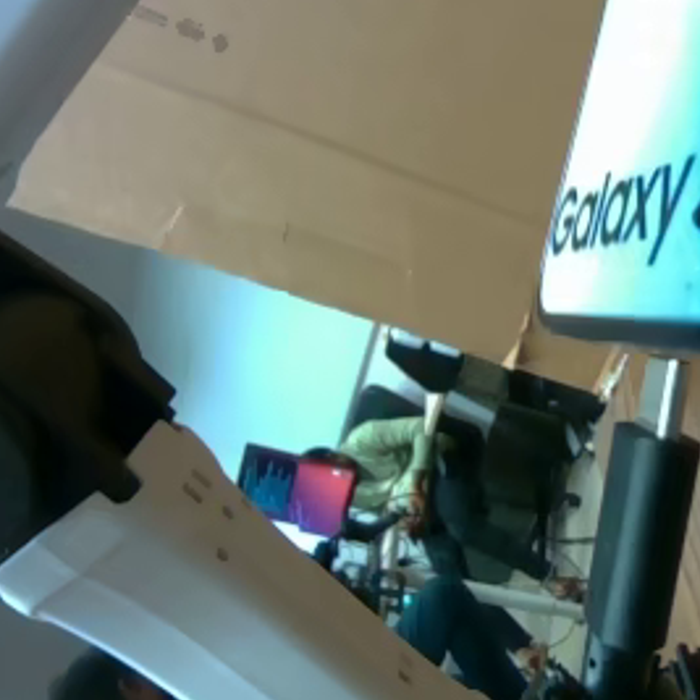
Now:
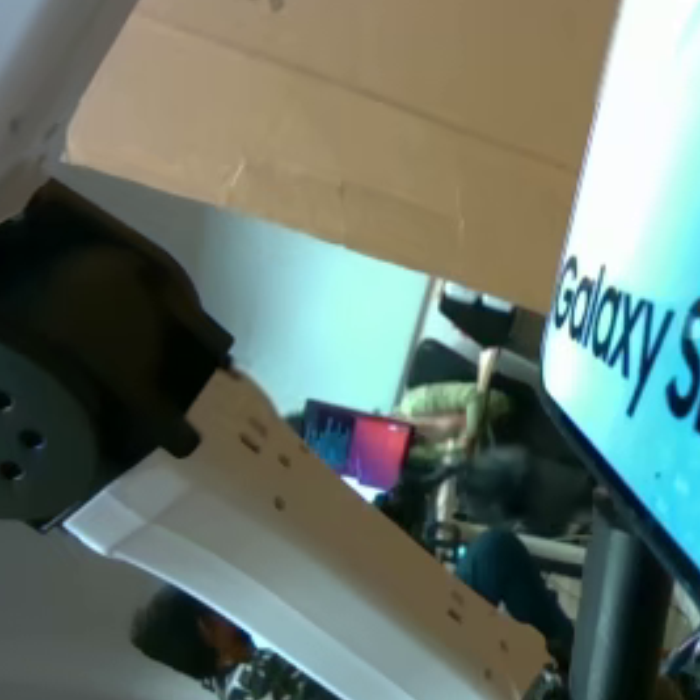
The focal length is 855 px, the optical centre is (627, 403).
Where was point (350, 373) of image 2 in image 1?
[292, 421]
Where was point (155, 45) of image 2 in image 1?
[92, 84]
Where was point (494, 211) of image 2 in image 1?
[443, 257]
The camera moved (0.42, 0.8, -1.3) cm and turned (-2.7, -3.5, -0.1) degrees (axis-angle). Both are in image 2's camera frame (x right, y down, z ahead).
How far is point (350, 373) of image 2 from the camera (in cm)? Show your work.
Match in image 1: (292, 421)
Lens distortion: small
With the camera's turn undone = (292, 421) rotated by (2.7, 3.5, 0.1) degrees = (351, 380)
Disparity in y = 380 − 373 = 7 px, too small to triangulate
Depth ≈ 351.3 cm
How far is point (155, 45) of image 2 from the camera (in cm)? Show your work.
Match in image 1: (92, 84)
Lens distortion: too large to triangulate
Depth ≈ 73.9 cm
